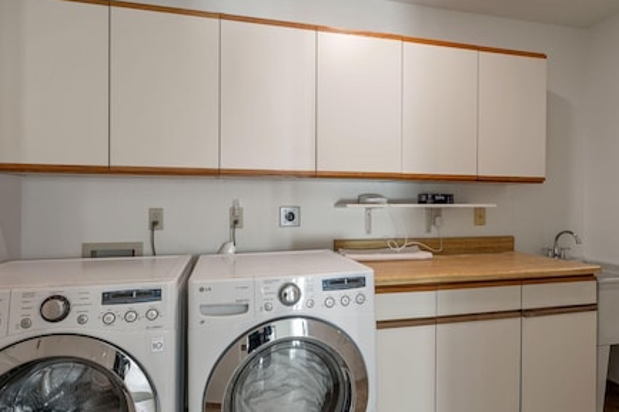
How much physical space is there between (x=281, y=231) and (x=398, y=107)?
943 millimetres

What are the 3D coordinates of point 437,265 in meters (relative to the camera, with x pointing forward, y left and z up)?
(2.15, -0.67, -0.31)

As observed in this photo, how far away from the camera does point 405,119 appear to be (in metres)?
2.24

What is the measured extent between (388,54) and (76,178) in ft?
5.65

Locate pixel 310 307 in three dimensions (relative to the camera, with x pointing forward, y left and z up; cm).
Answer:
(153, -1, -37)

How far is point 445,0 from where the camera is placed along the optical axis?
101 inches

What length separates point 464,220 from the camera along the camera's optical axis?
269cm

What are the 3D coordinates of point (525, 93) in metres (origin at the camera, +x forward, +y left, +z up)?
(2.40, -1.28, 0.66)

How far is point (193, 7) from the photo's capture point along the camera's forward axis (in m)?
2.35

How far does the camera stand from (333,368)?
157cm

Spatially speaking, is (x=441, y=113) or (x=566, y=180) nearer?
(x=441, y=113)

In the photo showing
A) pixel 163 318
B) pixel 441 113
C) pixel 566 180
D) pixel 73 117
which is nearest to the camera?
pixel 163 318

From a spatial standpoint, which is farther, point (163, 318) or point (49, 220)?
point (49, 220)

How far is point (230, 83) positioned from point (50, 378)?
138cm

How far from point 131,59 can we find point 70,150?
1.57 feet

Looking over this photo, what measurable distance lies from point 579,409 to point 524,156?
1410 mm

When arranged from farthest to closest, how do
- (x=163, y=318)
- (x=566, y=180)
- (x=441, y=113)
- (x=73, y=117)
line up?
(x=566, y=180) → (x=441, y=113) → (x=73, y=117) → (x=163, y=318)

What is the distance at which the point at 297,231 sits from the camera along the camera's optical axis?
243cm

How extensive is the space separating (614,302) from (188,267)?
2.22m

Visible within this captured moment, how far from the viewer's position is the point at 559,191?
2866 millimetres

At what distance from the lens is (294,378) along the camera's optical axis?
1567mm

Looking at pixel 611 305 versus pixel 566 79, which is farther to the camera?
pixel 566 79

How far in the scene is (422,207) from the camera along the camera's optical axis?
96.9 inches
